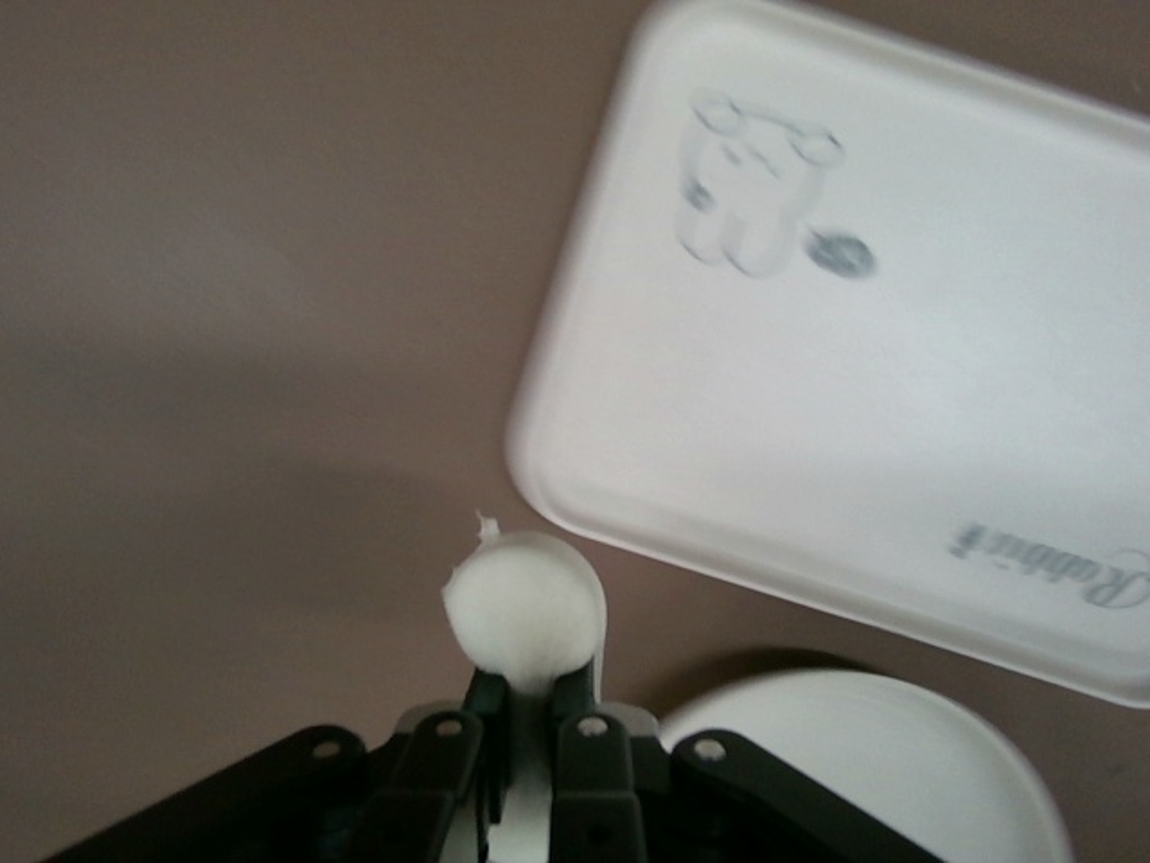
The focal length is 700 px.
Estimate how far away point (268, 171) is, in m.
0.281
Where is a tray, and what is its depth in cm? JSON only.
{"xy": [836, 378], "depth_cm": 28.1}
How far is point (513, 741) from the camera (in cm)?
13.7
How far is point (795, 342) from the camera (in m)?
0.280
